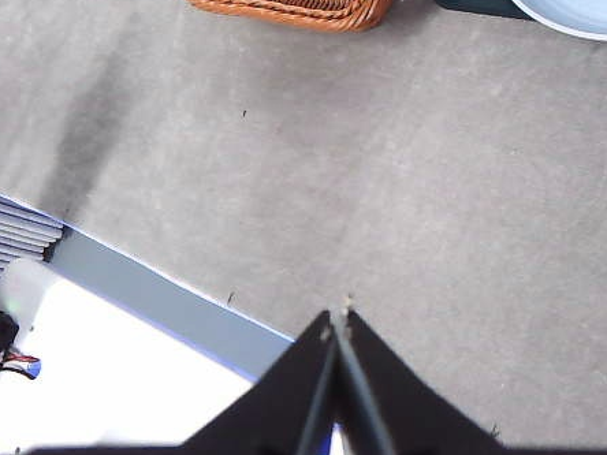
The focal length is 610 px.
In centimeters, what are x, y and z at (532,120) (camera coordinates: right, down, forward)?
(15.0, -7.0, 39.5)

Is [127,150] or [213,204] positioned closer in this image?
[213,204]

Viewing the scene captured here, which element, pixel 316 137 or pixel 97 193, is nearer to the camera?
pixel 316 137

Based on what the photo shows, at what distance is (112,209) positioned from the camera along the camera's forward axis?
579 millimetres

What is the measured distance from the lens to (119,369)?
520 mm

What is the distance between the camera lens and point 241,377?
46.2 cm

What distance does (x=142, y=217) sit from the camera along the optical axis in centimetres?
55.6

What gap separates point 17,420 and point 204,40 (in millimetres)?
379

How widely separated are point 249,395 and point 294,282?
0.366 m

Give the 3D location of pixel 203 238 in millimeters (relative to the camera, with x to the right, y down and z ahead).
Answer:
(-83, 9, 515)

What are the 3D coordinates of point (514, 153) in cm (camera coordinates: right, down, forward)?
(13.8, -4.8, 39.5)

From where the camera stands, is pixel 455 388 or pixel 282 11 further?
pixel 282 11

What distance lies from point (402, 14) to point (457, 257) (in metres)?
0.198

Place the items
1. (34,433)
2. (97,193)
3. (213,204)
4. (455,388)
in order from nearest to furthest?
(455,388) → (213,204) → (34,433) → (97,193)

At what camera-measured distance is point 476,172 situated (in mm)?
405

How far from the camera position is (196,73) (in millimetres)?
568

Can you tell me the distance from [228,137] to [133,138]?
0.376 feet

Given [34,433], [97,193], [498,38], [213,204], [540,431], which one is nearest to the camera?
[540,431]

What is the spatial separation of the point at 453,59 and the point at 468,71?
0.053 feet

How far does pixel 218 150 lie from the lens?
1.742 ft

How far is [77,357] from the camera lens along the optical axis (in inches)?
21.56

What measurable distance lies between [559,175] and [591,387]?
0.417 ft

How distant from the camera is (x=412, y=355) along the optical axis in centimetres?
39.9
